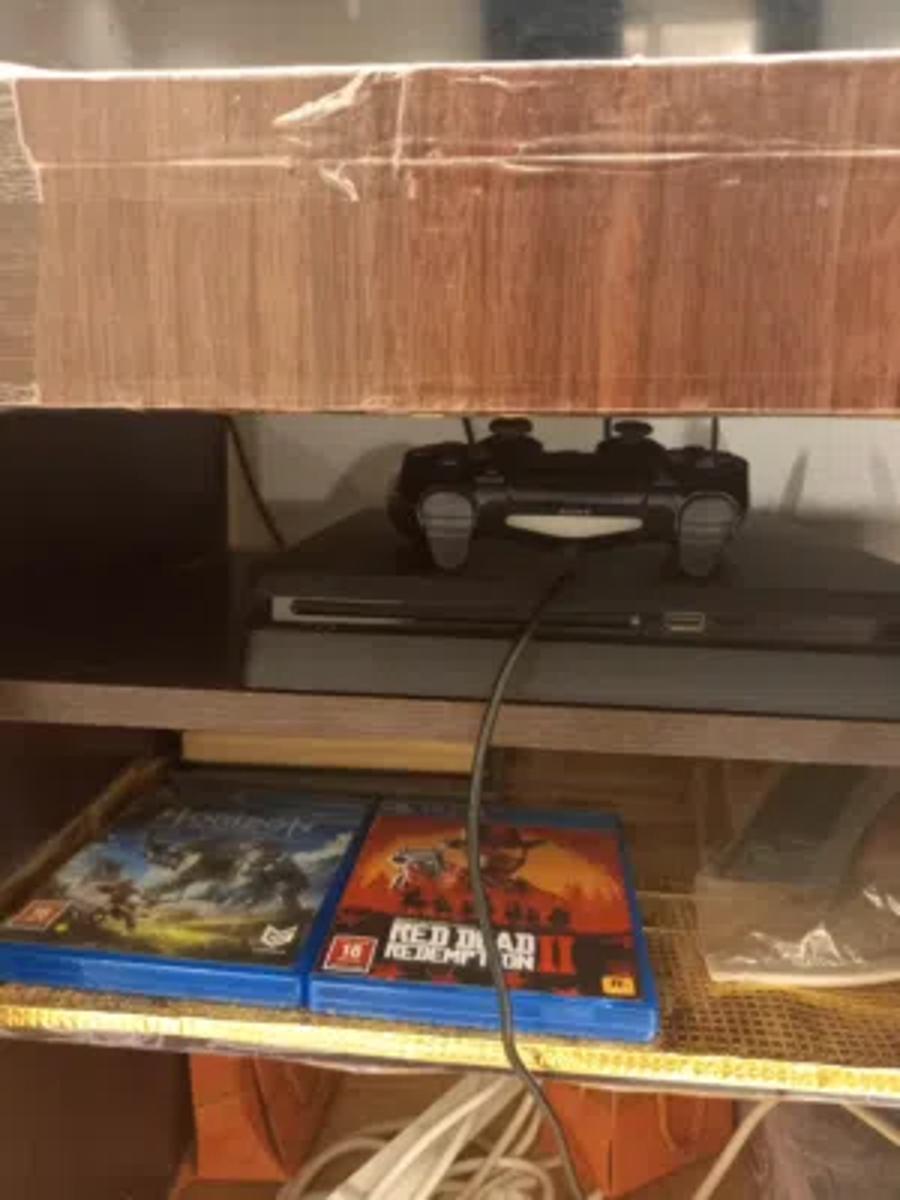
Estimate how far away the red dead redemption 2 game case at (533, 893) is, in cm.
41.9
